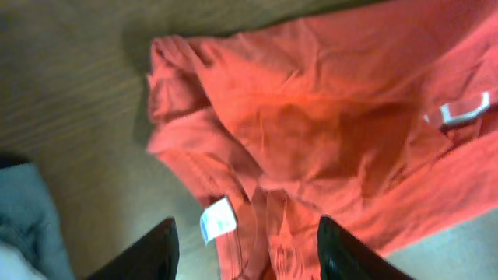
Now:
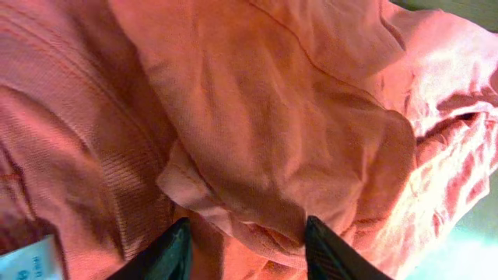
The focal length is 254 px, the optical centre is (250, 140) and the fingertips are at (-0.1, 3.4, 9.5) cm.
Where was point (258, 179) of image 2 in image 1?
[292, 182]
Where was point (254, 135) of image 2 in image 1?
[291, 161]
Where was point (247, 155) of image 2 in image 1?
[286, 173]
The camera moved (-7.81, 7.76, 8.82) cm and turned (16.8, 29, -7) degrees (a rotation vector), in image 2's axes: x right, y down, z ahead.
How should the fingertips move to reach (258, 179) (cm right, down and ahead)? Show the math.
Same point in image 1: (292, 182)
Lens distortion: small
With the camera's turn undone = (292, 182) rotated by (-16.8, -29, 7) degrees = (144, 268)
Parallax in x = 144 - 258 = -114 px
Pixels from centre = 144 - 250 = -106 px
Depth = (focal length · move right - pixels from centre · move ahead) / parallax = (254 · (-7.81) - (-106) · 8.82) / (-114) = (-1983.74 - (-934.92)) / (-114) = -1048.82 / (-114) = 9.2 cm
Right of the camera = (x - centre x) · depth / focal length = (258 - 250) · 9.2 / 254 = 0.3 cm
Down from the camera = (y - centre y) · depth / focal length = (179 - 140) · 9.2 / 254 = 1.4 cm
Offset = (right, down, depth) - fingertips = (0.3, 1.4, 9.2) - (-0.1, 3.4, 9.5) = (0.4, -2.0, -0.3) cm
Between the fingers? no
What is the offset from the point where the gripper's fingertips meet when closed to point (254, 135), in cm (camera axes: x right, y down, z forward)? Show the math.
Same point in image 1: (291, 161)
Lens distortion: small
With the camera's turn undone = (291, 161) rotated by (-16.8, -29, 7) degrees = (147, 242)
Parallax in x = 147 - 254 = -107 px
Pixels from centre = 147 - 250 = -103 px
Depth = (focal length · move right - pixels from centre · move ahead) / parallax = (254 · (-7.81) - (-103) · 8.82) / (-107) = (-1983.74 - (-908.46)) / (-107) = -1075.28 / (-107) = 10.0 cm
Right of the camera = (x - centre x) · depth / focal length = (254 - 250) · 10.0 / 254 = 0.2 cm
Down from the camera = (y - centre y) · depth / focal length = (135 - 140) · 10.0 / 254 = -0.2 cm
Offset = (right, down, depth) - fingertips = (0.2, -0.2, 10.0) - (-0.1, 3.4, 9.5) = (0.3, -3.6, 0.5) cm
Between the fingers? no
